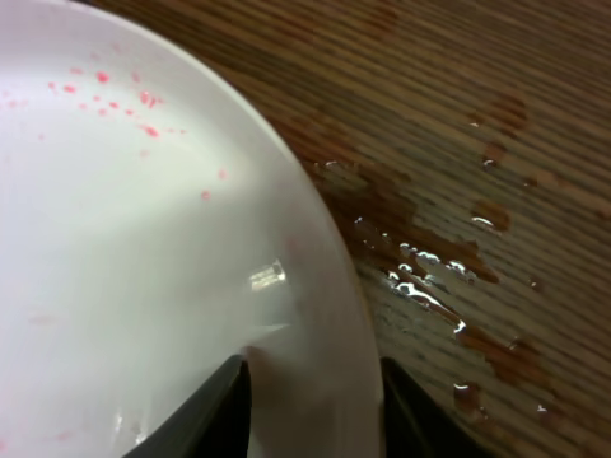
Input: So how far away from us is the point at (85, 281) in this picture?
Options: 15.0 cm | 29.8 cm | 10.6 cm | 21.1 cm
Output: 10.6 cm
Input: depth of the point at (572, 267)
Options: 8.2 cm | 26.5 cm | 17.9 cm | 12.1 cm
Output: 12.1 cm
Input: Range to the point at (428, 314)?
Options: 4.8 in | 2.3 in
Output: 4.8 in
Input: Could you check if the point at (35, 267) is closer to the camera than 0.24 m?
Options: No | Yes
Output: Yes
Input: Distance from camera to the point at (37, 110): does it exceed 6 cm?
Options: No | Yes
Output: Yes
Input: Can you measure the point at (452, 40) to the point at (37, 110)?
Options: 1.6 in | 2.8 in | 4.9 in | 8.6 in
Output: 4.9 in
